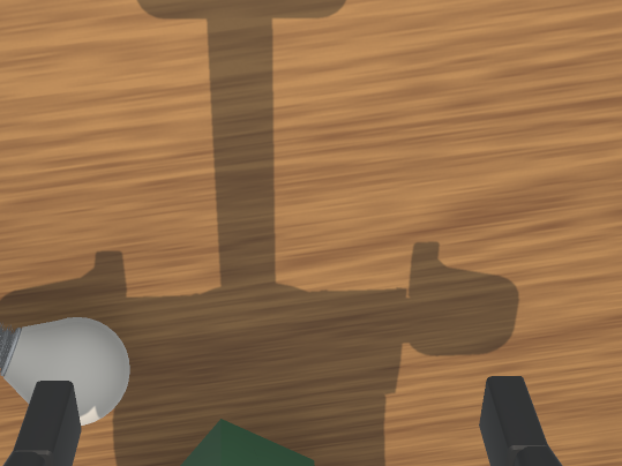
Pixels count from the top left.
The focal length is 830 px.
Which one is farther, camera-wise: point (45,166) or point (244,356)? Answer: The more distant is point (244,356).
What is the distance between the bulb at (53,359) and point (620,358), measured point to point? Answer: That's roughly 16.9 cm.
I want to know how far the bulb at (53,359) is from the camera. Answer: Roughly 21.4 cm.
Could you figure out which of point (594,178) and point (620,358) is farther away? Answer: The more distant is point (620,358).
Need depth of point (235,275) from the camera. Answer: Around 23.3 cm.
